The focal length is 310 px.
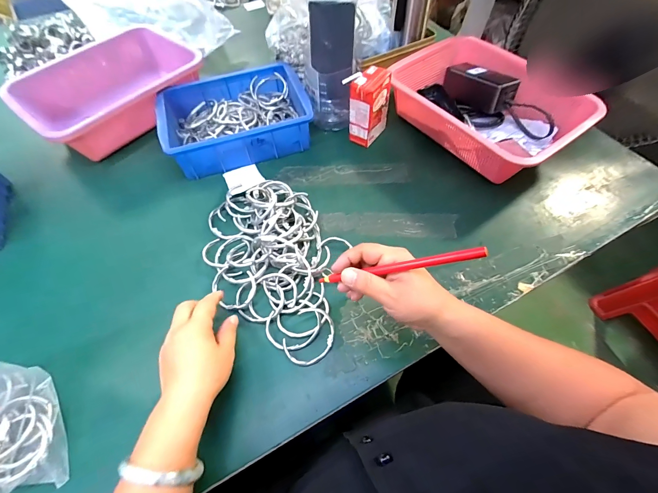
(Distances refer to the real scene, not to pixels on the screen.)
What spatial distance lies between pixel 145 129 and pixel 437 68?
0.554 m

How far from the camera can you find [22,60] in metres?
0.671

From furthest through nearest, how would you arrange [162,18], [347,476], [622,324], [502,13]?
1. [502,13]
2. [622,324]
3. [162,18]
4. [347,476]

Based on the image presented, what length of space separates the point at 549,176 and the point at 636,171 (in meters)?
0.138

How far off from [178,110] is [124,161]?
135 mm

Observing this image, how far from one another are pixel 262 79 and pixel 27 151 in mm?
459

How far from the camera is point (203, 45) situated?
0.711 meters

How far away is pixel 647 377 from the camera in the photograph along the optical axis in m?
1.070

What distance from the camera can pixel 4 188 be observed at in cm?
50.8

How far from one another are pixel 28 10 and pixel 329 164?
2.533 m

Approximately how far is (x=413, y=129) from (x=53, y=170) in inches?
25.88

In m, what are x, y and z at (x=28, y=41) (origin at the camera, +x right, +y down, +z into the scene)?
(-0.644, -0.441, 0.655)

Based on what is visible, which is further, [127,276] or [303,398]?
[127,276]

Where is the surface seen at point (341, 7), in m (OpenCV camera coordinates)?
(0.019, -0.363, 0.463)

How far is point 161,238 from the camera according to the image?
0.467 metres

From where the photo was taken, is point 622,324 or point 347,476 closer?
point 347,476

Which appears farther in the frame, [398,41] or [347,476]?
[398,41]

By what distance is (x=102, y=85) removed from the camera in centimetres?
64.6

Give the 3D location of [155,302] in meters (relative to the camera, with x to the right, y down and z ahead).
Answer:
(-0.237, 0.076, 0.416)

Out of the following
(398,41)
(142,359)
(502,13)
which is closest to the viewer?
(142,359)

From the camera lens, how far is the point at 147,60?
0.669 m

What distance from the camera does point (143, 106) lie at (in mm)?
531

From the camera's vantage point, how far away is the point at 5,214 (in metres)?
0.489
